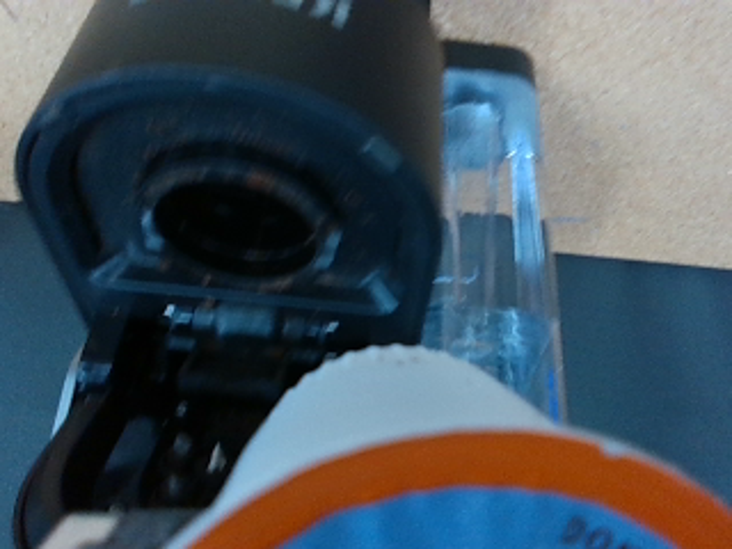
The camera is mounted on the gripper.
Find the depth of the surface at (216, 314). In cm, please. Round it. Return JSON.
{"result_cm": 24}

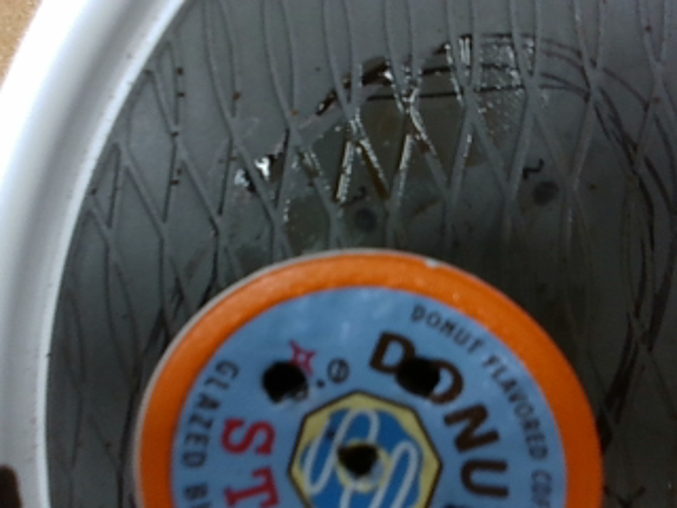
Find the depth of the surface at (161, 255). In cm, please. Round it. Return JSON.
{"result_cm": 12}

